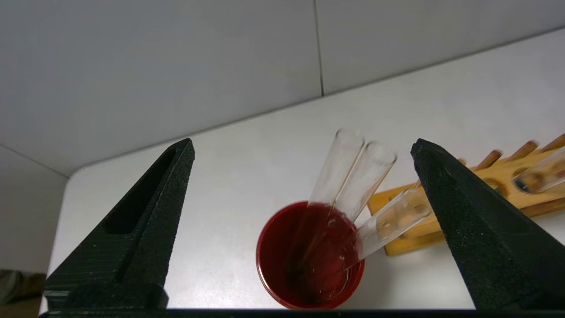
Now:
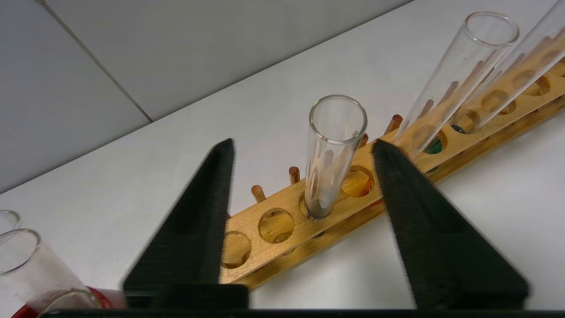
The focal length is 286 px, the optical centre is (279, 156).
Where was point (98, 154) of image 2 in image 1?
[277, 115]
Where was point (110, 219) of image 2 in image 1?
[290, 168]
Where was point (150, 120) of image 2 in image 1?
[322, 93]
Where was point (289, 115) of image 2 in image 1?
[455, 109]
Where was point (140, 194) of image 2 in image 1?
[315, 152]
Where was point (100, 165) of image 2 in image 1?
[279, 124]
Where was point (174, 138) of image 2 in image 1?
[345, 112]
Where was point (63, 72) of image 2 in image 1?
[292, 44]
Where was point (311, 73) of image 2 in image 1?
[479, 75]
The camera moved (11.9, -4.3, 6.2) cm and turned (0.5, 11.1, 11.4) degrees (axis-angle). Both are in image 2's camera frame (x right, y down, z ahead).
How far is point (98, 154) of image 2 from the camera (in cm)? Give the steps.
Match in image 1: (277, 115)
Lens distortion: small
With the camera's turn undone = (277, 115) rotated by (-0.5, -11.1, -11.4) degrees = (213, 123)
Shift in x = 213 − 98 = 115 px
Pixels from centre = 213 − 279 = -66 px
Depth = (focal length × move right − pixels from centre × move ahead) ÷ shift = (286 × 11.9 − (-66) × 6.2) ÷ 115 = (3403.4 − (-409.2)) ÷ 115 = 3812.6 ÷ 115 = 33.2 cm
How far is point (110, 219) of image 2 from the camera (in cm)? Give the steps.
Match in image 1: (290, 168)
Lens distortion: small
With the camera's turn undone = (290, 168) rotated by (-0.5, -11.1, -11.4) degrees = (237, 174)
Shift in x = 237 − 110 = 127 px
Pixels from centre = 237 − 279 = -42 px
Depth = (focal length × move right − pixels from centre × move ahead) ÷ shift = (286 × 11.9 − (-42) × 6.2) ÷ 127 = (3403.4 − (-260.4)) ÷ 127 = 3663.8 ÷ 127 = 28.8 cm
